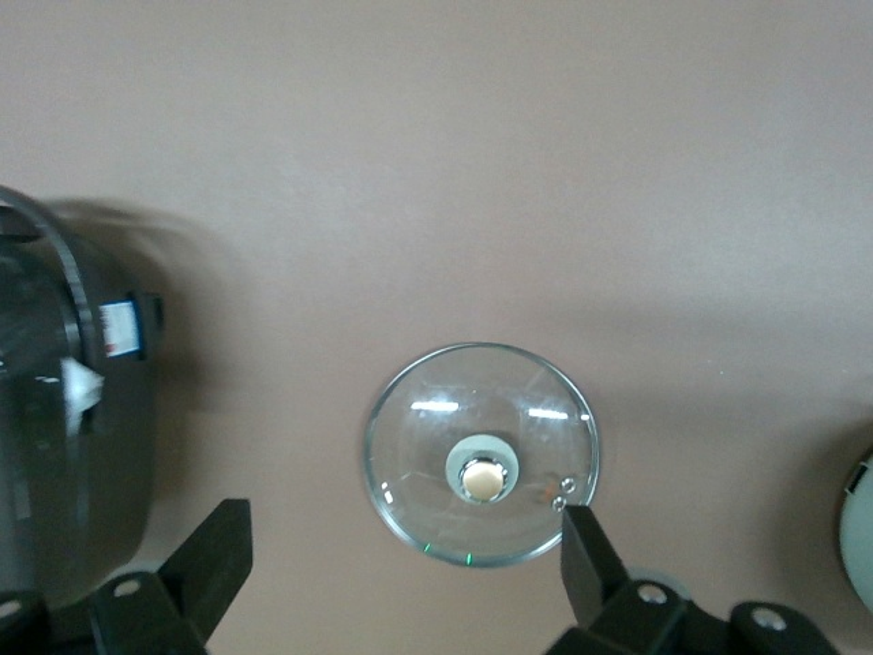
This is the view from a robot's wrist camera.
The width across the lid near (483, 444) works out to 240mm.
